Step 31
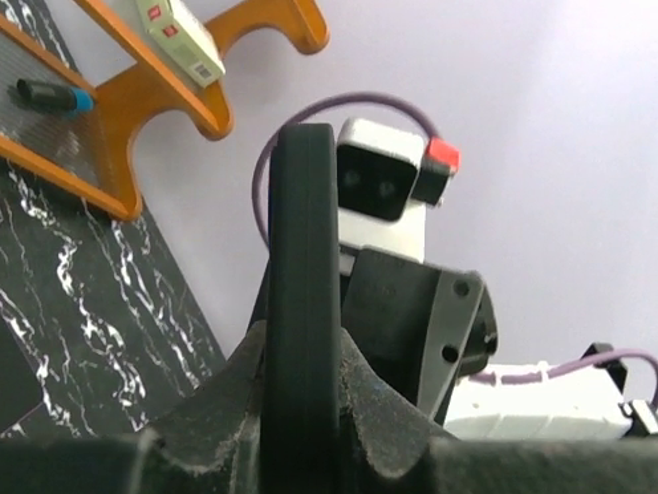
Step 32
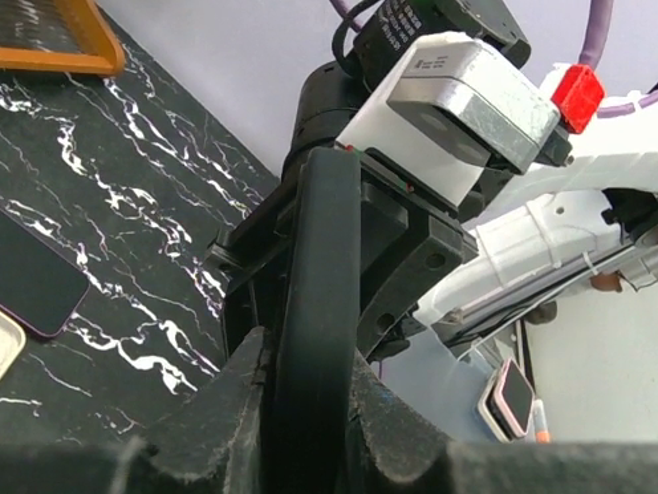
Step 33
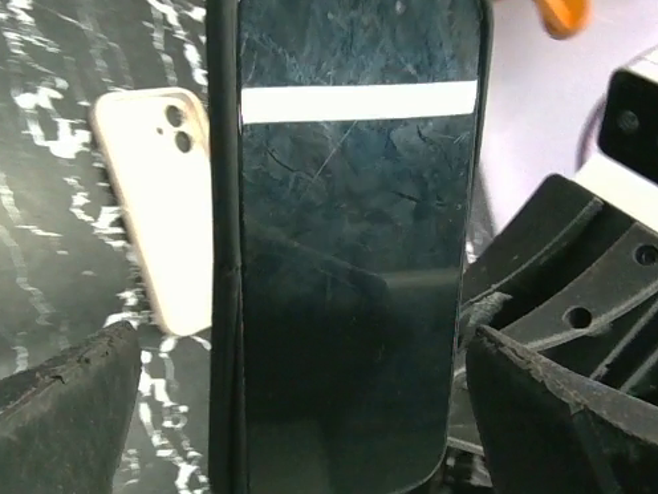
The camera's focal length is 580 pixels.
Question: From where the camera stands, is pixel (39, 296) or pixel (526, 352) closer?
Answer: Pixel (526, 352).

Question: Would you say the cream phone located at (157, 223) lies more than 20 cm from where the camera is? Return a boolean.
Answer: True

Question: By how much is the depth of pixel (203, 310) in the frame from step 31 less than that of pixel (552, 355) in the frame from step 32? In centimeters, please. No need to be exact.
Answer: 266 cm.

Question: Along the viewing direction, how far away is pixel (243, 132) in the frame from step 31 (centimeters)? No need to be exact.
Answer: Approx. 77 cm.

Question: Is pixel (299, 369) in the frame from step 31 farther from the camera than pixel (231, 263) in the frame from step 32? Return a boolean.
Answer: False

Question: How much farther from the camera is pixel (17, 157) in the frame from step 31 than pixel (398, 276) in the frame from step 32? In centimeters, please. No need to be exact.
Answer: 27 cm.

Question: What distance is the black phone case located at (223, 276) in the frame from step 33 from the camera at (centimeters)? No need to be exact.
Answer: Approx. 13 cm.

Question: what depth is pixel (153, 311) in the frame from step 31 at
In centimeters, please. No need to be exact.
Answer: Approx. 65 cm.

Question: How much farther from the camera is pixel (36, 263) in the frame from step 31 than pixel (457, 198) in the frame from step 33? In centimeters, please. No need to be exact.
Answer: 34 cm.

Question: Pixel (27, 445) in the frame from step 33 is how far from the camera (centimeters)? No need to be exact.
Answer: Approx. 9 cm.

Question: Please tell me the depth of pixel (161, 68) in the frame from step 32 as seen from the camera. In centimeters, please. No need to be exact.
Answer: Approx. 72 cm.

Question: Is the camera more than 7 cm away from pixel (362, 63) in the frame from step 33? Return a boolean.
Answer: True

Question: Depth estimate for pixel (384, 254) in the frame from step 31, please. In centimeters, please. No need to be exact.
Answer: Approx. 28 cm.

